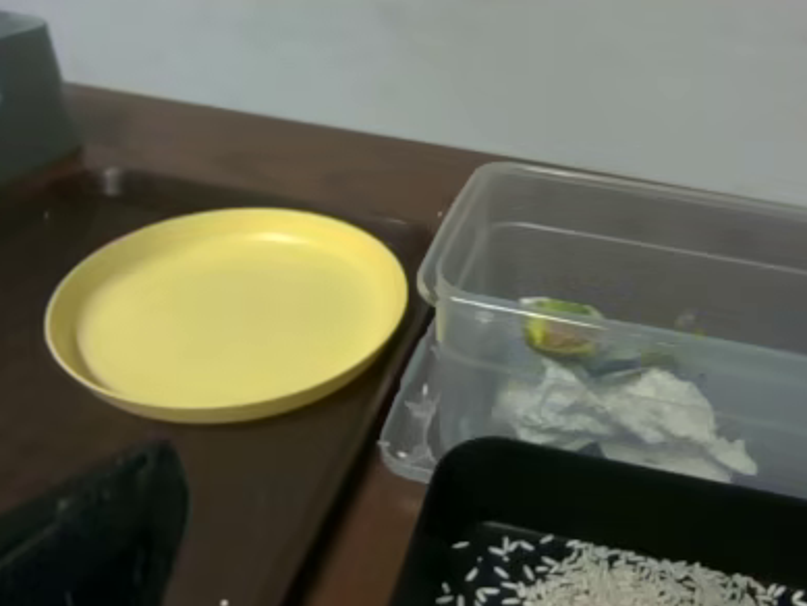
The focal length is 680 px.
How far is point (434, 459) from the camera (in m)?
0.306
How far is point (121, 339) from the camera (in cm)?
35.2
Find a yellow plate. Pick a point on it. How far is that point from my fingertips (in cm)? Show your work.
Where the fingertips would meet: pixel (500, 493), depth ~ 9.5 cm
Yellow plate: pixel (225, 314), depth ~ 37.9 cm
Forward = object depth - fingertip depth = 37.9 - 9.5 = 28.4 cm
Right of the fingertips ~ -15.6 cm
Down from the fingertips ~ 0.4 cm
Total distance = sqrt(forward**2 + right**2 + down**2) = sqrt(28.4**2 + (-15.6)**2 + 0.4**2) = 32.4 cm
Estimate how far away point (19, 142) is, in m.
0.500
